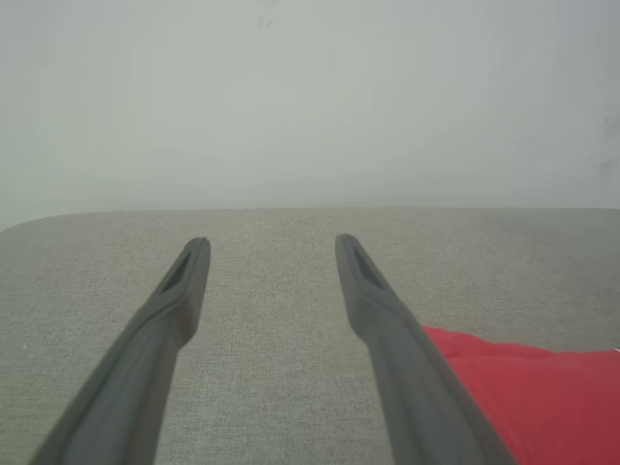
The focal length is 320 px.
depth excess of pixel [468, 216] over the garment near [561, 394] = 29 centimeters.
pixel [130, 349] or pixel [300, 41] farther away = Pixel [300, 41].
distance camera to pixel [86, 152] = 58 centimeters.
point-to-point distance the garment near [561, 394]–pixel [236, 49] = 59 centimeters.
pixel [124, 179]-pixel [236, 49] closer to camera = Pixel [236, 49].
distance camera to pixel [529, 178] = 71 centimeters.
